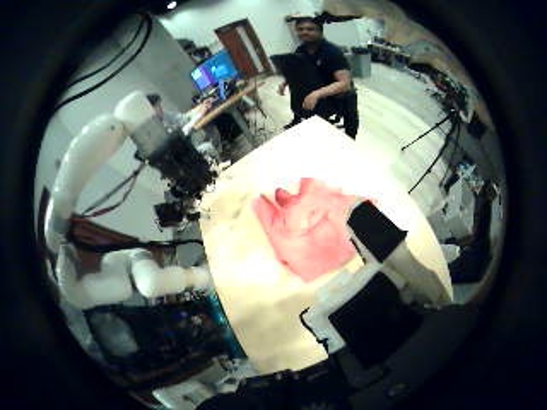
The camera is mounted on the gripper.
Euclidean the surface at (200, 311)–the surface at (318, 161) (centimetres):
85.5
depth to the surface at (318, 161) (centimetres):
46.0
point-to-point distance the surface at (306, 209)–the surface at (349, 255) (centimetres):
17.3
depth reading for the surface at (282, 161) (centimetres):
52.1
the surface at (349, 255) observed depth (centimetres):
29.2
range to the surface at (219, 183) (centimetres):
60.9
